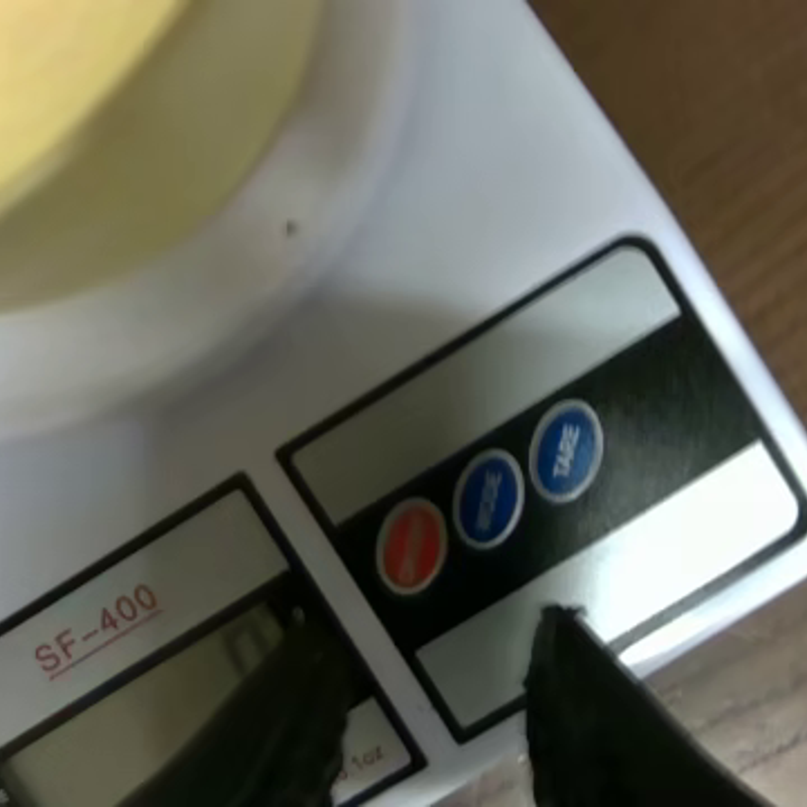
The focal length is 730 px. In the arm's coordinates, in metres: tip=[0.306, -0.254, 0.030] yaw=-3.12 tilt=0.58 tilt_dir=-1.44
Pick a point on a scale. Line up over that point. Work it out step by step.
Scale: at (498, 438)
Where the gripper would land: (439, 633)
Gap right in the picture ≈ 0.010 m
Gap up in the picture ≈ 0.031 m
Picture right, in the arm's axes = (cos(yaw), sin(yaw)) = (cos(-3.12), sin(-3.12)) = (-1.000, -0.022)
Picture up, in the arm's axes = (-sin(yaw), cos(yaw)) = (0.022, -1.000)
Move = gap right × picture right + gap up × picture up = 0.010 × (-1.000, -0.022) + 0.031 × (0.022, -1.000) = (-0.009, -0.031) m
Goal = tip + move = (0.306, -0.254) + (-0.009, -0.031) = (0.297, -0.285) m
Distance to move = √((-0.009)² + (-0.031)²) = 0.032 m
Lined up before the move (within 0.02 m)? 0.032 ≥ 0.02, so no
